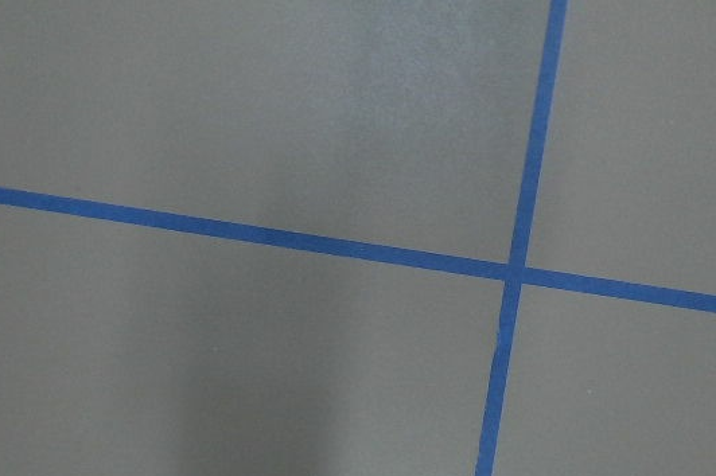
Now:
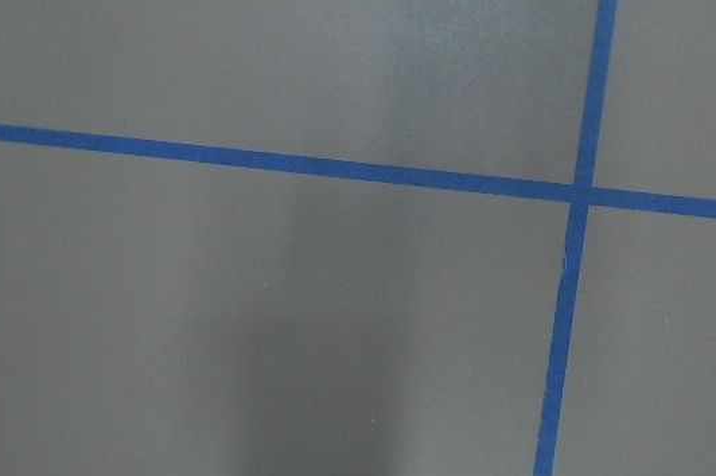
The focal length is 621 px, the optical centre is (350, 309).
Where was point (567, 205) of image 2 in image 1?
[502, 282]
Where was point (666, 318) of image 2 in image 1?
[589, 390]
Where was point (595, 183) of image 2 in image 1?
[528, 264]
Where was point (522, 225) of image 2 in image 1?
[461, 300]
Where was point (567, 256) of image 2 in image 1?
[501, 330]
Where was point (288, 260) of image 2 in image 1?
[238, 325]
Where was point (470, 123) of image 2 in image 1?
[415, 202]
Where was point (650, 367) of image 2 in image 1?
[574, 436]
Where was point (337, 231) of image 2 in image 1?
[286, 299]
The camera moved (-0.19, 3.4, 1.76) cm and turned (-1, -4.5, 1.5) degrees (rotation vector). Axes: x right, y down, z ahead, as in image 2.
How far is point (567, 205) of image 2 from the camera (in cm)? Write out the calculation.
In image 1: (502, 282)
Lens distortion: small
With the camera's turn undone = (502, 282) rotated by (1, 4.5, -1.5) degrees = (554, 266)
Parallax in y = 266 - 205 = 61 px
Pixels from centre = 266 - 309 = -43 px
Depth = (focal length * move down - pixels from centre * move ahead) / parallax = (621 * 3.4 - (-43) * 1.76) / 61 = (2111.4 - (-75.68)) / 61 = 2187.08 / 61 = 35.9 cm
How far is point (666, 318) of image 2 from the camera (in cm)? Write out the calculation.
In image 1: (589, 390)
Lens distortion: small
With the camera's turn undone = (589, 390) rotated by (1, 4.5, -1.5) degrees = (648, 374)
Parallax in y = 374 - 318 = 56 px
Pixels from centre = 374 - 309 = 65 px
Depth = (focal length * move down - pixels from centre * move ahead) / parallax = (621 * 3.4 - 65 * 1.76) / 56 = (2111.4 - 114.4) / 56 = 1997 / 56 = 35.7 cm
